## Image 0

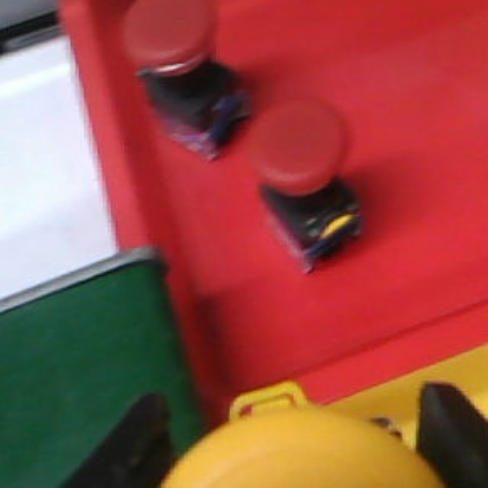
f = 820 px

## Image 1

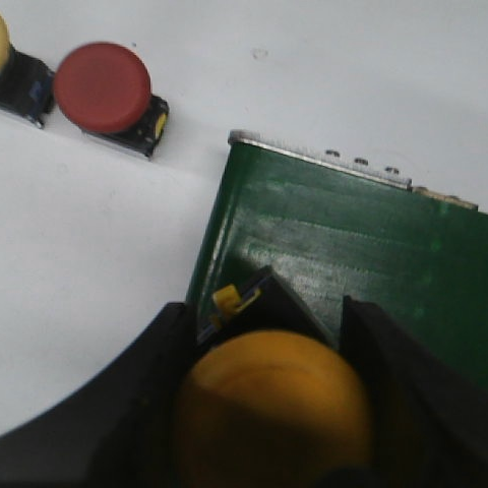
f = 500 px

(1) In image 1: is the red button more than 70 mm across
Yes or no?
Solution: No
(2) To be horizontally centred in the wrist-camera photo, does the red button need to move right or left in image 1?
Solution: Right
